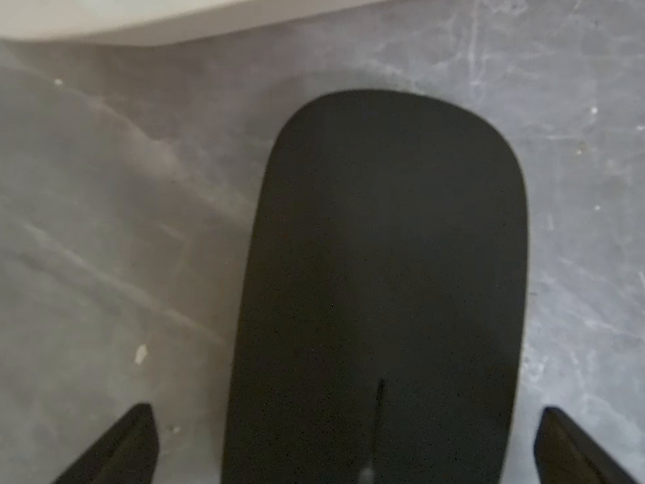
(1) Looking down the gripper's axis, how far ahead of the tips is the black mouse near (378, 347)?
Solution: The black mouse near (378, 347): 0.009 m.
